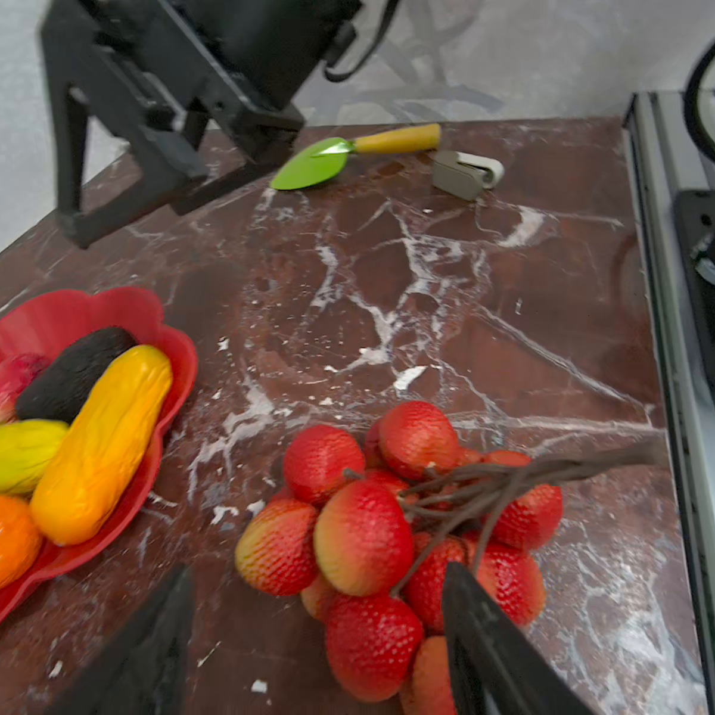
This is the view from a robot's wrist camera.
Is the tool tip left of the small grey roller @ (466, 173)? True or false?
True
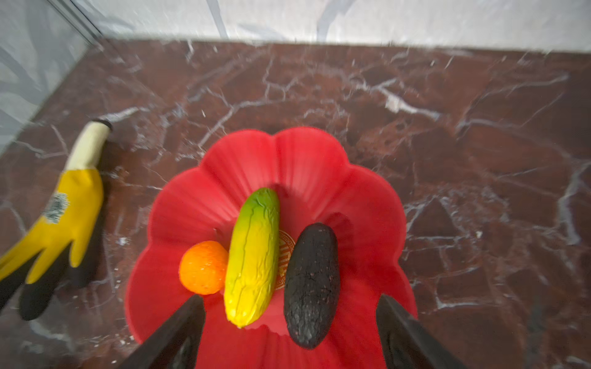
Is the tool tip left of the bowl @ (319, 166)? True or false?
True
